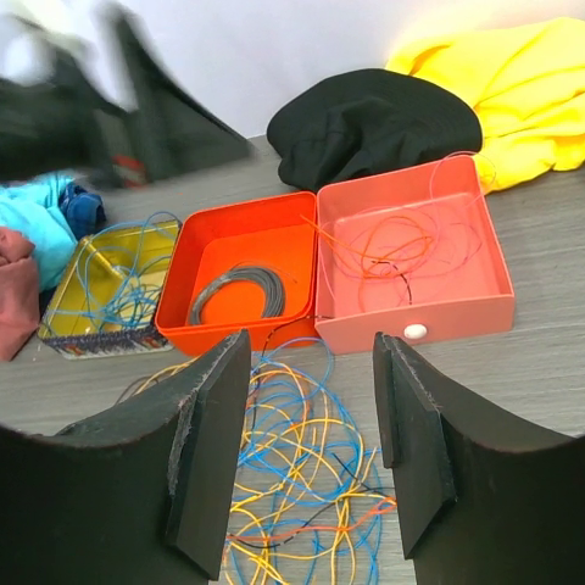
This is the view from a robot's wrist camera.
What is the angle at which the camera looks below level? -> approximately 49 degrees
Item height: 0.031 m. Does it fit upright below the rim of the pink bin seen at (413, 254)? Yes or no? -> yes
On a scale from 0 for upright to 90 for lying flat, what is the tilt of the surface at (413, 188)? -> approximately 0 degrees
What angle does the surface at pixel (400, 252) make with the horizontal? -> approximately 1 degree
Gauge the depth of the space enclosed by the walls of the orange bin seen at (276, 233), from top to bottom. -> approximately 0.054 m
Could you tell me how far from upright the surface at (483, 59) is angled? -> approximately 55 degrees
